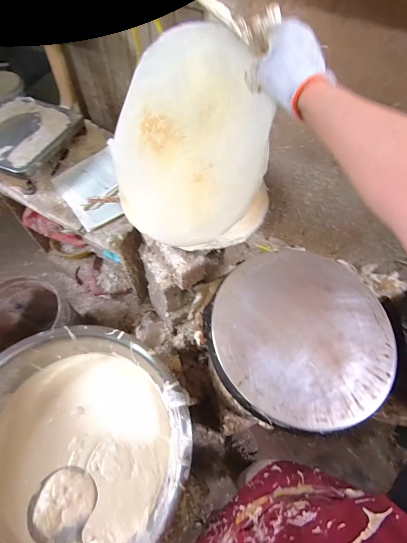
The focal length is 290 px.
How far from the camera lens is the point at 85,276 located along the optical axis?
1374 millimetres

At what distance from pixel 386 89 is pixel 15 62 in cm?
212.7

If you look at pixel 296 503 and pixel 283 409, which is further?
pixel 283 409

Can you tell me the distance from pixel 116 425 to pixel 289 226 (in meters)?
0.931

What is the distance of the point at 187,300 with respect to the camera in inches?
40.95

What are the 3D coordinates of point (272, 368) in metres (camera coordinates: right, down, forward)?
(0.141, 0.198, 0.581)

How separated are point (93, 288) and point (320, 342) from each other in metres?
1.049

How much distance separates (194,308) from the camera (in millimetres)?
964

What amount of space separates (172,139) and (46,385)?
28.77 inches

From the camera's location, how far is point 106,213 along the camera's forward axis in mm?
896

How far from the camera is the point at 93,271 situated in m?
1.335

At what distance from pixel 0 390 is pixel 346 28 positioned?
3.870 feet

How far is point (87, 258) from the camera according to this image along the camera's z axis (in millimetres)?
1346

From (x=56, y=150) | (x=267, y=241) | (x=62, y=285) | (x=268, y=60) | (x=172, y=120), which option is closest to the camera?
(x=268, y=60)

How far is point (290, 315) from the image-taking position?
0.635m

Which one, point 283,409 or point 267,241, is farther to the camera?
point 267,241

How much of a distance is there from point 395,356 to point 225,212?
479 millimetres

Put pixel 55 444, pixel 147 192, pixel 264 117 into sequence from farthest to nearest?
pixel 55 444
pixel 147 192
pixel 264 117

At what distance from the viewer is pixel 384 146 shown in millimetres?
278

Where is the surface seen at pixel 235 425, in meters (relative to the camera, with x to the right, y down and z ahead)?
(0.108, 0.519, 0.965)

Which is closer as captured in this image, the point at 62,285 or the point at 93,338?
the point at 93,338

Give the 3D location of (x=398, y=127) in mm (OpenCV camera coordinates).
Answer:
(187, -138, 272)

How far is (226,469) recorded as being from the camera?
117.3 centimetres
